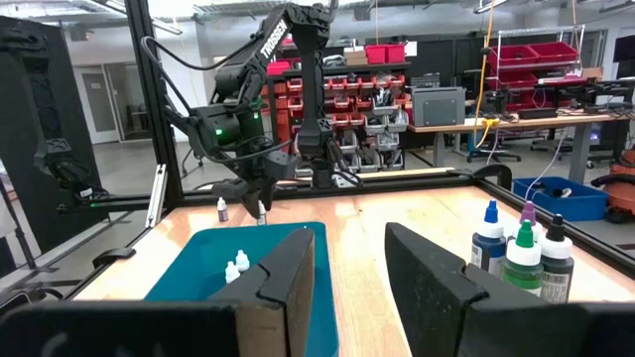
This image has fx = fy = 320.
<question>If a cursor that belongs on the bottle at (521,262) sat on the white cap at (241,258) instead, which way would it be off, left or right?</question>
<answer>Left.</answer>
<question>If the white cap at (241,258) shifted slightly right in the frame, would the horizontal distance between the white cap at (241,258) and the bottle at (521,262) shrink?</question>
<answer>Yes.</answer>
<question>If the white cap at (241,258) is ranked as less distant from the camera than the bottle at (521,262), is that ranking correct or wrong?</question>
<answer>Wrong.</answer>
